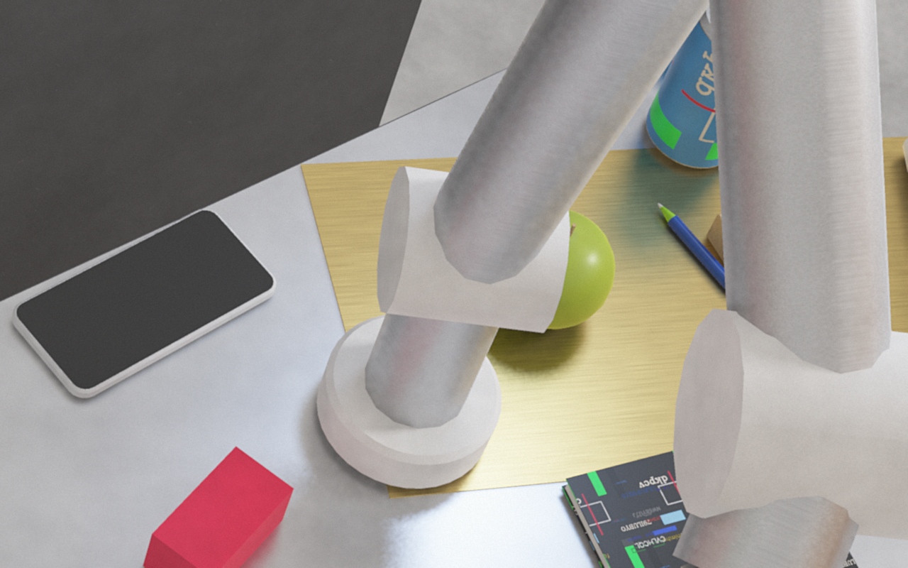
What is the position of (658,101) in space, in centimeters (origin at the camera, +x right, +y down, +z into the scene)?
(14.1, -12.6, 165.2)

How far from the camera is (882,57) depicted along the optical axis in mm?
2982

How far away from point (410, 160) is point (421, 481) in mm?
260

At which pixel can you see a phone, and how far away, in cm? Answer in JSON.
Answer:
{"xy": [142, 302], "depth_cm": 147.8}

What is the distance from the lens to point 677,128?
5.380 feet

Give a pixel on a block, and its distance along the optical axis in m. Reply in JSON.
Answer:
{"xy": [221, 517], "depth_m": 1.368}

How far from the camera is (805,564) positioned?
93.0 cm

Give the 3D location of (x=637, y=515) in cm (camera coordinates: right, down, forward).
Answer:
(11.2, 14.2, 147.0)

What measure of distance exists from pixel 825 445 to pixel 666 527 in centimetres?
55.7

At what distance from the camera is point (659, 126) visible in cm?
165.4

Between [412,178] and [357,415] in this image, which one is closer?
[412,178]

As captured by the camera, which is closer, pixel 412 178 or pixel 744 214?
pixel 744 214

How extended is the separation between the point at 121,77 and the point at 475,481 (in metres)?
0.582

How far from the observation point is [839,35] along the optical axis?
91.1cm

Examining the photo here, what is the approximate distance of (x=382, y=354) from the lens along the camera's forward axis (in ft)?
4.633

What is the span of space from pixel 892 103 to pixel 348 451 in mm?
1644

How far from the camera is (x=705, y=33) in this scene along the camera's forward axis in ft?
5.178

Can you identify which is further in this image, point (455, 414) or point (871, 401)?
point (455, 414)

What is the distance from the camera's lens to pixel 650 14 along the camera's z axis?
41.13 inches
